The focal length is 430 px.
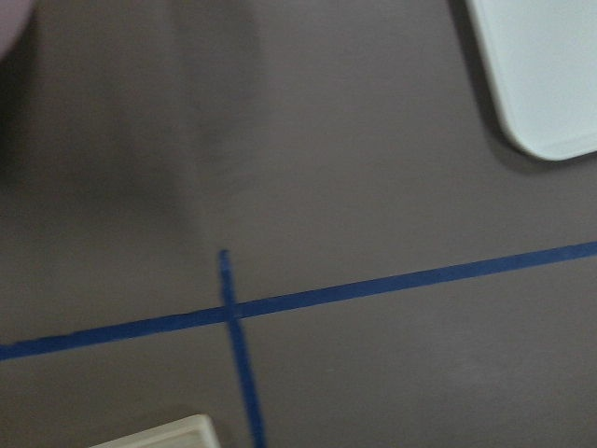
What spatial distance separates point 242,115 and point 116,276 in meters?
0.127

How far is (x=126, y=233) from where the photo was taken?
266 millimetres

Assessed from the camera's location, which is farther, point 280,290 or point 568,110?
point 568,110

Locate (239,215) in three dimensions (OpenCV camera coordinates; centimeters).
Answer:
(-3.8, -0.7, 27.5)

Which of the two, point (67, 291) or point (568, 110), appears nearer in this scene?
point (67, 291)

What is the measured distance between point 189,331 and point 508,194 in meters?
0.231

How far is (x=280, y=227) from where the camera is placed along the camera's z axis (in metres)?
0.278

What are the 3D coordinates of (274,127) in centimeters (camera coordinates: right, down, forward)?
(-1.5, -6.3, 27.8)

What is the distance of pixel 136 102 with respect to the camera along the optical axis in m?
0.265

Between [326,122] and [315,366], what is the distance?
15.9 centimetres

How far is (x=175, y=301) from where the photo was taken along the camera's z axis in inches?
10.65

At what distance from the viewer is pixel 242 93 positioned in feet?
0.902

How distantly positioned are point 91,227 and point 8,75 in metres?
0.102

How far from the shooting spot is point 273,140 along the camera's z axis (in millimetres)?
278

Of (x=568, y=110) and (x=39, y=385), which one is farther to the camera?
(x=568, y=110)

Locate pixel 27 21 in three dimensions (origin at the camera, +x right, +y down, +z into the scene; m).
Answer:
(-0.162, -0.123, 0.258)

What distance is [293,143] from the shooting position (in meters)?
0.279

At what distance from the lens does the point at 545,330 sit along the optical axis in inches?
11.94

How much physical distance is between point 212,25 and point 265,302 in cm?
17.8

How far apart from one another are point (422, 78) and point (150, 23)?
0.580 feet

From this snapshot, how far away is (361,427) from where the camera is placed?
287 millimetres
